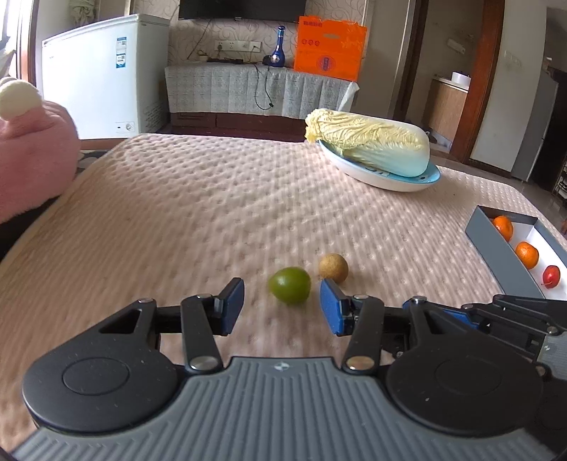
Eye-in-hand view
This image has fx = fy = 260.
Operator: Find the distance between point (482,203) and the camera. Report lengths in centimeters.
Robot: ~37.7 centimeters
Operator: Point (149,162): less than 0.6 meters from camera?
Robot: yes
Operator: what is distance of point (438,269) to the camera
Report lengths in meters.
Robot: ~0.229 meters
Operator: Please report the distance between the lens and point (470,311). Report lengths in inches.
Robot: ~4.8 inches
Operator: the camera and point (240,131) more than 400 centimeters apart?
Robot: no
